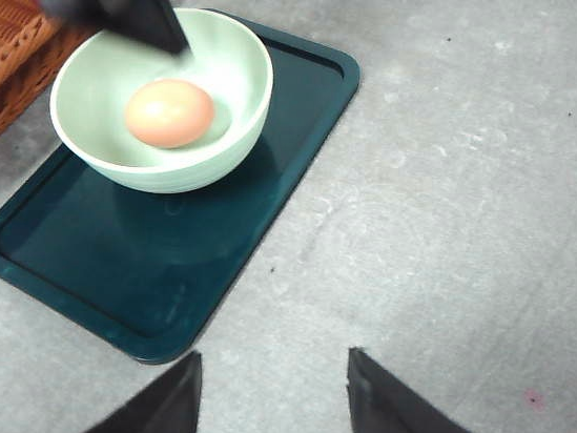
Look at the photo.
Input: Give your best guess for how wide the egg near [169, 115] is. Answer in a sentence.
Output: In reality, the egg near [169, 115] is 0.06 m wide.
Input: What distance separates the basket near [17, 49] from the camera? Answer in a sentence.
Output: By my estimate, the basket near [17, 49] is 0.31 m from the camera.
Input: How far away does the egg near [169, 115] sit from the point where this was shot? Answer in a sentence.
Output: In this image, the depth of the egg near [169, 115] is roughly 0.30 m.
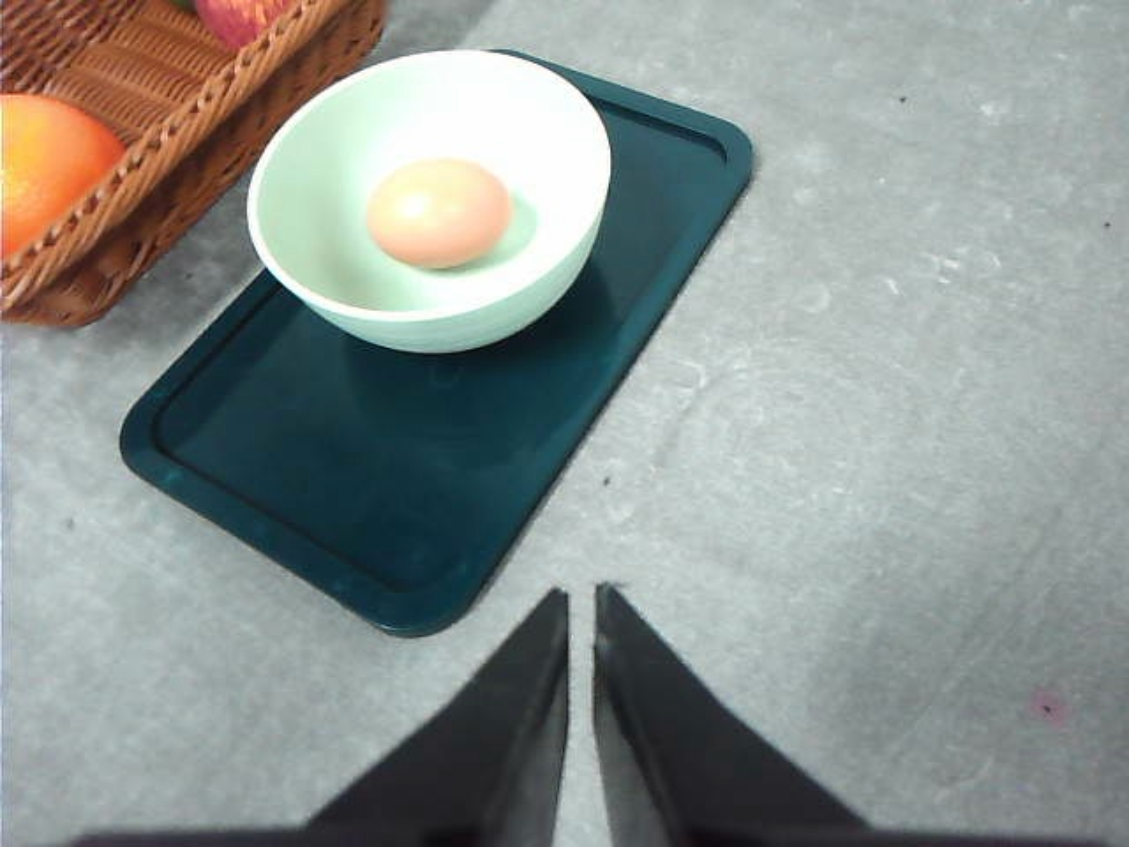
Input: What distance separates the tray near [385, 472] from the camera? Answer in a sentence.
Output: By my estimate, the tray near [385, 472] is 0.30 m from the camera.
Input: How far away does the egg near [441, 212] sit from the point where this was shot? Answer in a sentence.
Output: In this image, the depth of the egg near [441, 212] is roughly 0.31 m.
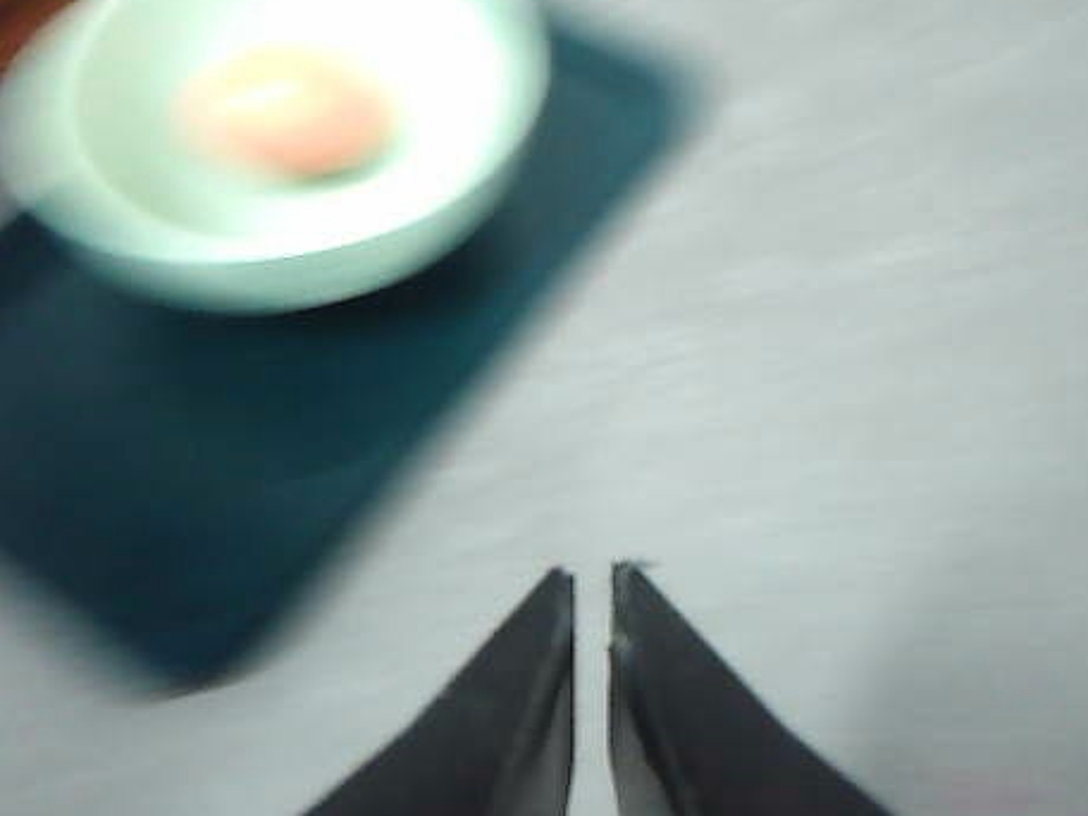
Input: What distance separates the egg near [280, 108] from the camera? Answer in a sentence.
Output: By my estimate, the egg near [280, 108] is 0.34 m from the camera.
